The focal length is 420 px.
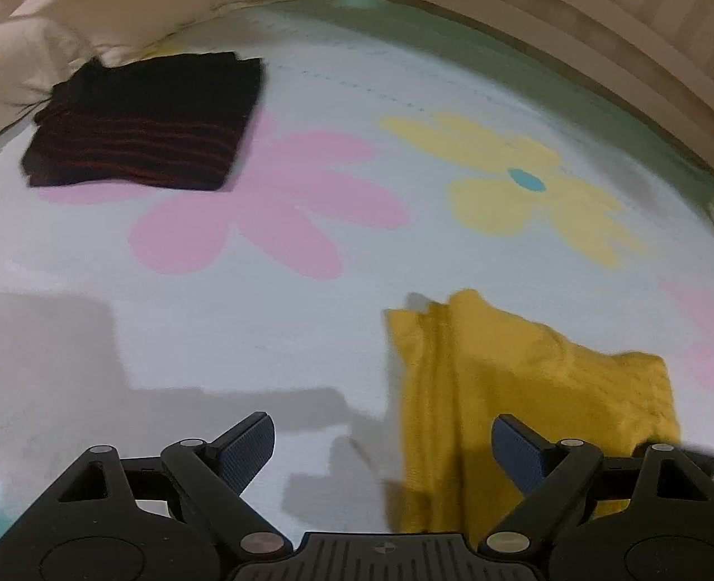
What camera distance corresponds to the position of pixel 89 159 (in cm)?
27.5

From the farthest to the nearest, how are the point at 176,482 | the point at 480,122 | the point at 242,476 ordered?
the point at 480,122 → the point at 242,476 → the point at 176,482

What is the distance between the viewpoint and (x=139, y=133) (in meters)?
0.30

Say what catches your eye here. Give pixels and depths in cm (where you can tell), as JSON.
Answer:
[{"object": "yellow cloth", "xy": [523, 392]}, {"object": "flowered bedsheet", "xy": [332, 286], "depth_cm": 27.3}, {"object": "dark striped folded cloth", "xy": [145, 121], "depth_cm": 31.4}]

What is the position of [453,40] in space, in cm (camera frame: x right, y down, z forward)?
(18.8, -52.5, 73.9)

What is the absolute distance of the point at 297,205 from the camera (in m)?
0.32

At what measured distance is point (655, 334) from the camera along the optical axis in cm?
34.4

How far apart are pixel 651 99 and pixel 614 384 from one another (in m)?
0.96

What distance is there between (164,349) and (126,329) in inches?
1.10

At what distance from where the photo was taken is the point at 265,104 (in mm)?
399

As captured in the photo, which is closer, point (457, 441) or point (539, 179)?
point (457, 441)

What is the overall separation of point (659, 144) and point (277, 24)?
91.9 cm

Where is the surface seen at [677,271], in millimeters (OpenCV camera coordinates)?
(433, -37, 444)

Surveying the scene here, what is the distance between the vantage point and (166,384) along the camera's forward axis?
0.20 meters

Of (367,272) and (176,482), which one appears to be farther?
(367,272)

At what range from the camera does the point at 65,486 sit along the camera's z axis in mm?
69

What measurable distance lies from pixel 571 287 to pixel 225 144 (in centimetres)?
32.9

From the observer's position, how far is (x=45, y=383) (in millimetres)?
178
